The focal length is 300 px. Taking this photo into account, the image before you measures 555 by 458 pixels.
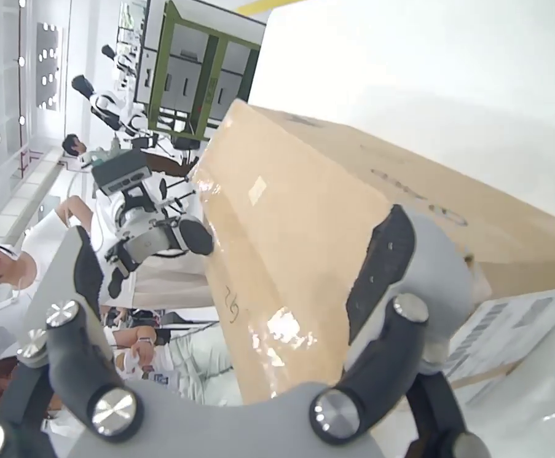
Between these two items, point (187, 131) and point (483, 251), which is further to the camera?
point (187, 131)

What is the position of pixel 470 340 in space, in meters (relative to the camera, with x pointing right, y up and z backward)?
(0.094, -0.055, -0.155)

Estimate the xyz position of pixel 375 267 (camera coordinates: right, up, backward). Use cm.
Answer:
(2.9, -1.2, -9.3)

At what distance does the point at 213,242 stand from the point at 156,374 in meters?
0.995

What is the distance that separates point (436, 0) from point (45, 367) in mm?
415

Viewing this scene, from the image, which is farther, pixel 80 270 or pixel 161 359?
pixel 161 359

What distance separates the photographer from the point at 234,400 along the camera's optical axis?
0.944m

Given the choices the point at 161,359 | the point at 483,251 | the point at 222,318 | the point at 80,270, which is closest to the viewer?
the point at 80,270

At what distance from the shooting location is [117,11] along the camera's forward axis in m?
4.857

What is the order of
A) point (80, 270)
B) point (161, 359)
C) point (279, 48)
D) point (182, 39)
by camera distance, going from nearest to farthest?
point (80, 270)
point (279, 48)
point (161, 359)
point (182, 39)

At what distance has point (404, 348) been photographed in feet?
0.230

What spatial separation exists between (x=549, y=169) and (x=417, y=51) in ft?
0.591

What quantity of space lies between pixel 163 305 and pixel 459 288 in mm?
1431

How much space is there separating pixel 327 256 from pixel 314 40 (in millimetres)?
451

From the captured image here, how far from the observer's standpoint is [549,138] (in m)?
0.220

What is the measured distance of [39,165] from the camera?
517.3cm

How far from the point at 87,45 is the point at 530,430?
707.9 centimetres

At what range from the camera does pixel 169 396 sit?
59mm

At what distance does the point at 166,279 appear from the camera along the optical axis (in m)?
1.395

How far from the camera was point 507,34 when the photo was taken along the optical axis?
23.9cm

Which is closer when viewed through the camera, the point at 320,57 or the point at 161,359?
the point at 320,57

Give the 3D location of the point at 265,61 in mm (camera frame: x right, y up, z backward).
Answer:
(-28, 368, -627)

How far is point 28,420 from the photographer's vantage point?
0.061 m
